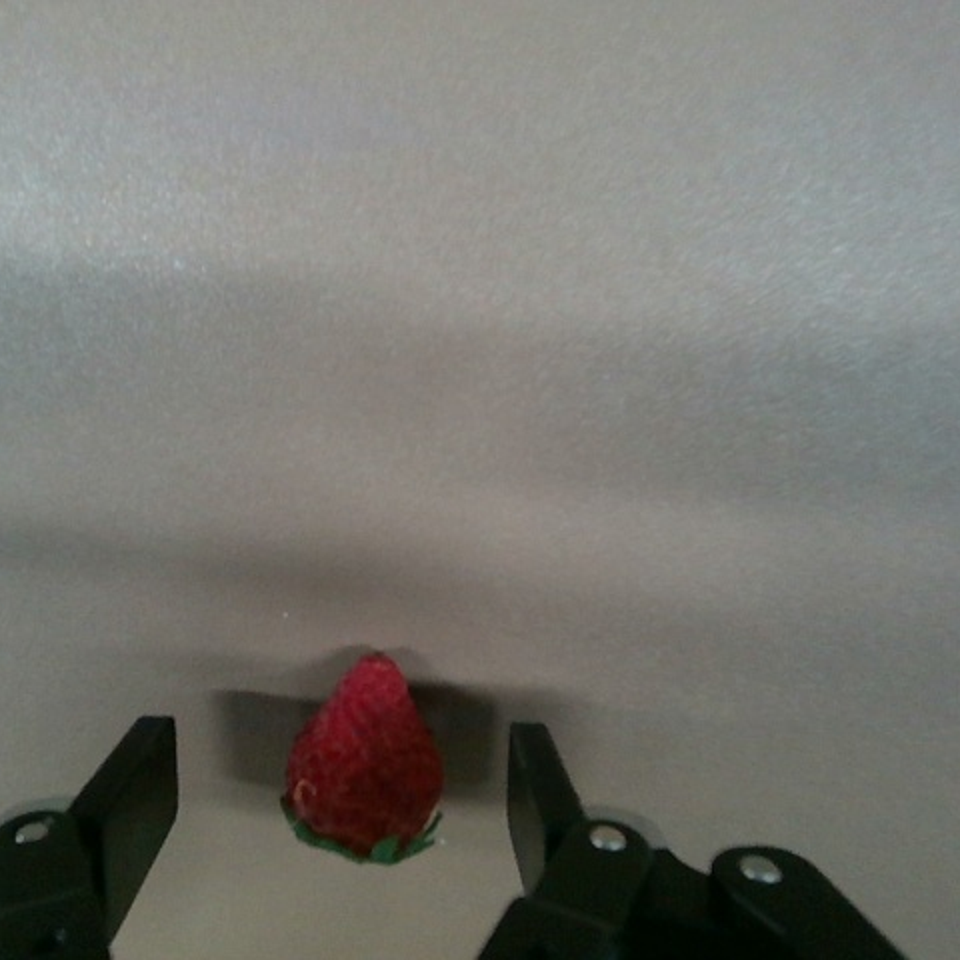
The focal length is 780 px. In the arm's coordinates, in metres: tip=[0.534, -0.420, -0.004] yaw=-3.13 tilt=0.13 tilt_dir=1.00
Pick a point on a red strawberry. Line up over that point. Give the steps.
Red strawberry: at (365, 769)
Spot straight below the gripper: (341, 781)
Offset right in the image ≈ 0.007 m
Offset up in the image ≈ 0.015 m
Image right, in the arm's axes = (cos(yaw), sin(yaw)) = (cos(-3.13), sin(-3.13)) = (-1.000, -0.012)
Image up, in the arm's axes = (-sin(yaw), cos(yaw)) = (0.012, -1.000)
Move = offset right × image right + offset up × image up = 0.007 × (-1.000, -0.012) + 0.015 × (0.012, -1.000) = (-0.007, -0.015) m
Target = tip + move = (0.534, -0.420) + (-0.007, -0.015) = (0.527, -0.435) m
Distance to move = √((-0.007)² + (-0.015)²) = 0.017 m
Lined up to begin with (within 0.02 m)? 0.017 < 0.02, so yes
